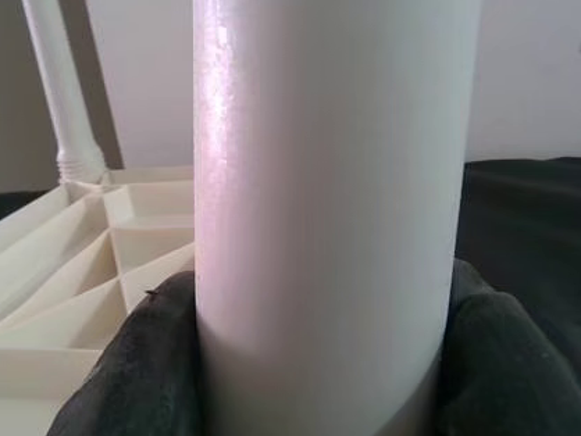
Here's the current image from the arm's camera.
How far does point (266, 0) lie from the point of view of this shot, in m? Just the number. 0.063
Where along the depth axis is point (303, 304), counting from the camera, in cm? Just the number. 6.5
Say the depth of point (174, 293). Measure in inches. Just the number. 3.1
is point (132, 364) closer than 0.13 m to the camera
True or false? True.
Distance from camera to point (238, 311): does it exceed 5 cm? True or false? True.
